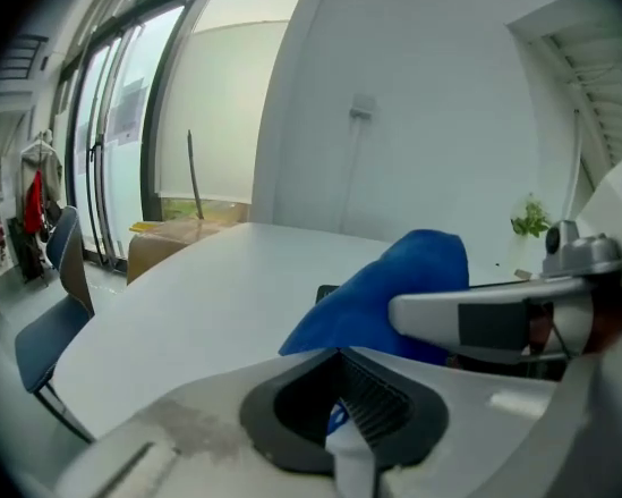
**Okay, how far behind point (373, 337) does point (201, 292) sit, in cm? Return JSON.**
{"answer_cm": 12.0}

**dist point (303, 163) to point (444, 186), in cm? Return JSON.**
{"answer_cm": 63.6}

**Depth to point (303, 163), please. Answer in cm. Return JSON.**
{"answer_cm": 63.9}

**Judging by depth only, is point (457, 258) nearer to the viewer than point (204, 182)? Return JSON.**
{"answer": true}

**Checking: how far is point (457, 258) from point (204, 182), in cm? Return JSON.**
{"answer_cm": 128.3}

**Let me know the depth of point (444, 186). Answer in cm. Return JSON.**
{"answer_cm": 61.9}

